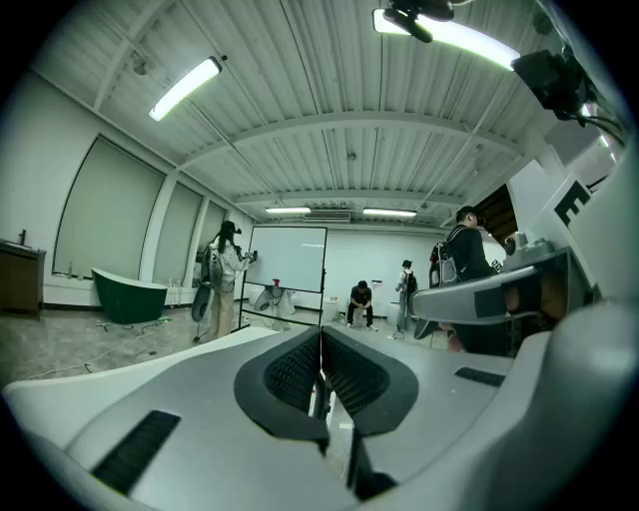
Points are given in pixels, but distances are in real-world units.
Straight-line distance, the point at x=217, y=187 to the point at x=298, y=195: 2.17 metres.
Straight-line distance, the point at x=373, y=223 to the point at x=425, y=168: 2.44 metres.
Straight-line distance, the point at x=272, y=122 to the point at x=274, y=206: 2.43 metres.
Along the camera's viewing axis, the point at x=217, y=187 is 3.29 metres out.
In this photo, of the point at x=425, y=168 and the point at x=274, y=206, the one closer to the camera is the point at x=425, y=168.
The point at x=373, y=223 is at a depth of 4.83 metres.
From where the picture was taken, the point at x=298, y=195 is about 3.82 metres away.
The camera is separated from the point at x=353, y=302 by 3.80 metres.
